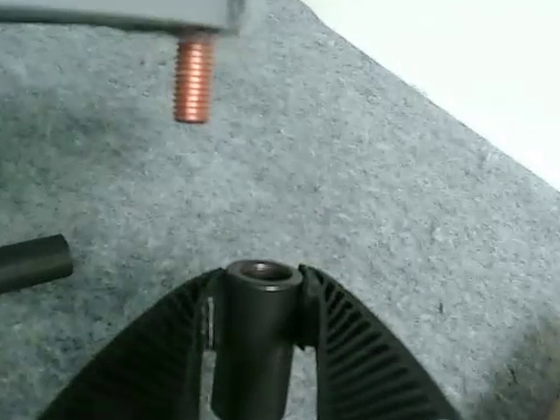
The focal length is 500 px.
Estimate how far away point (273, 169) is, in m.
0.297
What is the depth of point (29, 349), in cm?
17.9
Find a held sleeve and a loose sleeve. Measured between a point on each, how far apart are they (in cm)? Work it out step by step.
Held sleeve: at (254, 355), depth ≈ 11.6 cm
Loose sleeve: at (19, 266), depth ≈ 18.7 cm
Offset across the image ≈ 9.2 cm
Depth offset = 18.7 - 11.6 = 7.1 cm
Total distance = √(offset across the image² + depth offset²) = √(9.2² + 7.1²) = 11.6 cm
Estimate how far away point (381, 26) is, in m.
0.454
